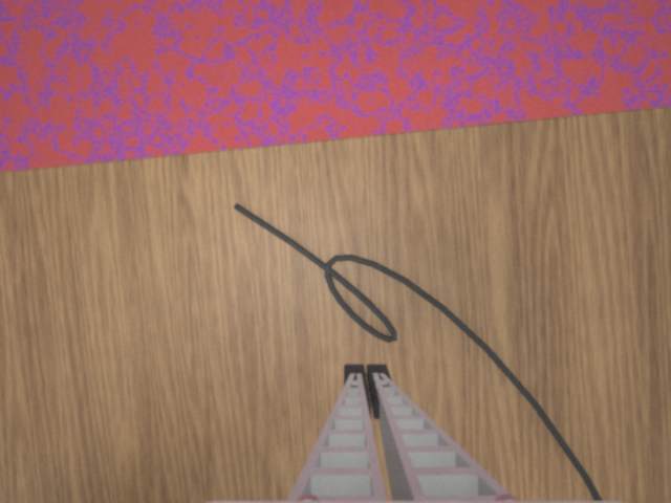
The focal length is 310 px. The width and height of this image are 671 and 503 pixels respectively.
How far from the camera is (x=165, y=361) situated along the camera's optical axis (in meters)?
0.280

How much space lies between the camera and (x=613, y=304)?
250 millimetres

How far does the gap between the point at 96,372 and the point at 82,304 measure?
0.211ft

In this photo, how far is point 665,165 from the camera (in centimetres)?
24.3

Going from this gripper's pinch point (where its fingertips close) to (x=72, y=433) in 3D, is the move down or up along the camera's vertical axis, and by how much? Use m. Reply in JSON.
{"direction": "down", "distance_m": 0.109}

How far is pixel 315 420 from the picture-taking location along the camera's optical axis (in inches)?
10.68

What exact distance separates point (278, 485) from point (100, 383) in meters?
0.188

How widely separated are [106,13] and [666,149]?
1551 millimetres

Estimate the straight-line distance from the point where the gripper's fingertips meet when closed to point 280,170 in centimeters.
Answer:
18.1

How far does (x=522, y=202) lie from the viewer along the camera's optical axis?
0.252 metres

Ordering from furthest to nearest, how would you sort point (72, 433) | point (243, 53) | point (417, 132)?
point (243, 53), point (72, 433), point (417, 132)

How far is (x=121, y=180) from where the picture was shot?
27.7 centimetres

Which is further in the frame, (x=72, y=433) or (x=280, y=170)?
(x=72, y=433)

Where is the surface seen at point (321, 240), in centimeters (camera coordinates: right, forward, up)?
(-1.2, 26.5, 0.9)

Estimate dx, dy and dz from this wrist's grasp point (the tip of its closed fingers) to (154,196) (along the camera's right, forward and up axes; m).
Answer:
(-0.176, 0.117, 0.110)

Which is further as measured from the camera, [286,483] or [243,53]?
[243,53]

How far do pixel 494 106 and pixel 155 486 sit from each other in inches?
47.24

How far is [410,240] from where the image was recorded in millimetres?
260

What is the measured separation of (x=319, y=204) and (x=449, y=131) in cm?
12.3

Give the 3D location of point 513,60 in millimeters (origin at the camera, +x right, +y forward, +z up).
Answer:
(568, 990, 612)

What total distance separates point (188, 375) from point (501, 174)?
1.053ft

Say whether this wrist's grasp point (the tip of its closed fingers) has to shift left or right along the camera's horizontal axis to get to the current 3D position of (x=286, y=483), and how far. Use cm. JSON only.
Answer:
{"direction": "left", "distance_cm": 5.9}

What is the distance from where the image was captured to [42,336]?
0.288 metres

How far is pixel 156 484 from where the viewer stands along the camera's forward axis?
28.4cm

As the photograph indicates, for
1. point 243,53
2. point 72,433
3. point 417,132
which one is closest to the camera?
point 417,132

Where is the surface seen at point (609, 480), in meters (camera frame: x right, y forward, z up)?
(0.225, 0.255, -0.188)
